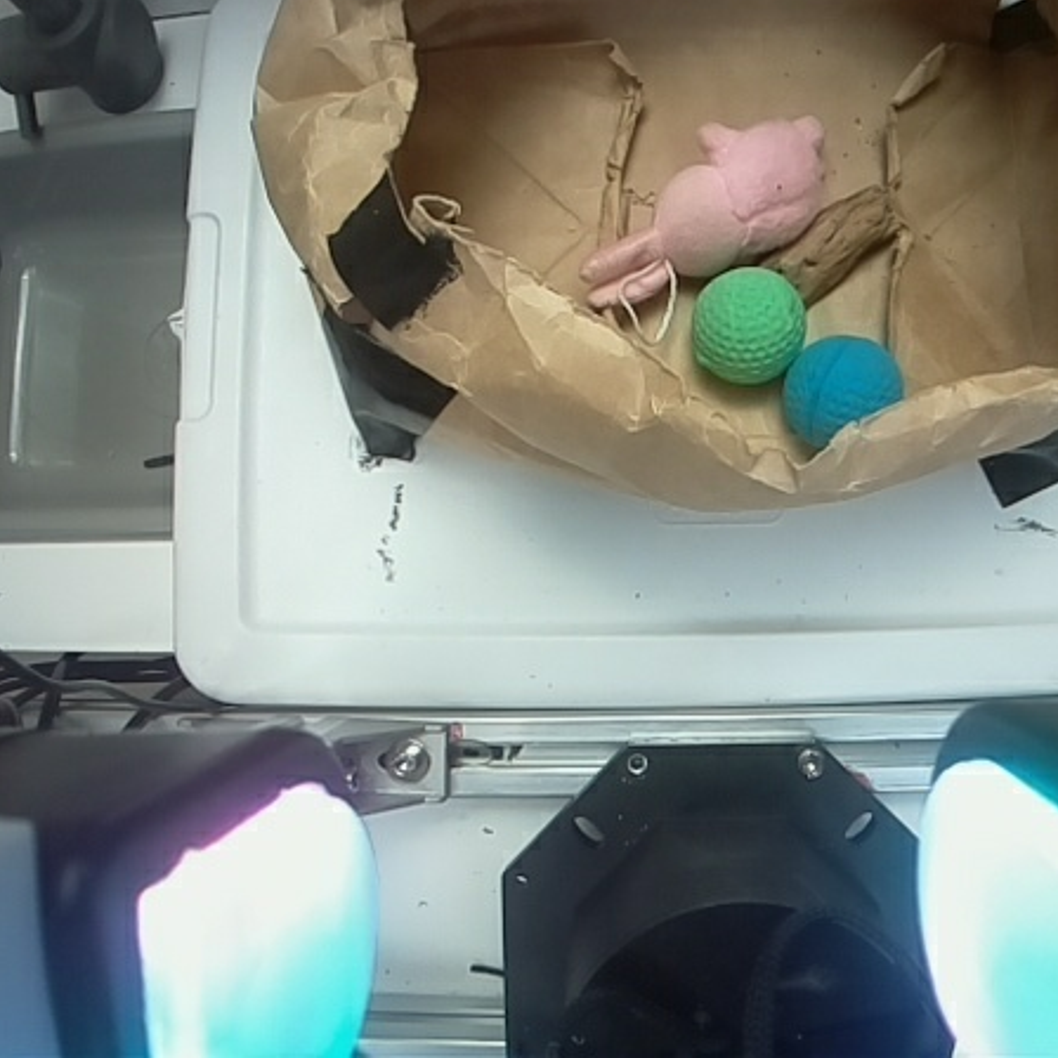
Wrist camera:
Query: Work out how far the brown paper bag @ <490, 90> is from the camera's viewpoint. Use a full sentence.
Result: The scene depth at the brown paper bag @ <490, 90> is 29.4 cm.
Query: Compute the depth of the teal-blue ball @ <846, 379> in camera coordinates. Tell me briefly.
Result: The teal-blue ball @ <846, 379> sits 25.2 cm from the camera.
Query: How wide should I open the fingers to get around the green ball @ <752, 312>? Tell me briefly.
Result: The green ball @ <752, 312> is approximately 3.6 cm in width.
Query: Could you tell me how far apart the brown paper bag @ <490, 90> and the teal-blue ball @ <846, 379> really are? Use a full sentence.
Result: The teal-blue ball @ <846, 379> lies at a distance from the brown paper bag @ <490, 90> of about 17.6 cm.
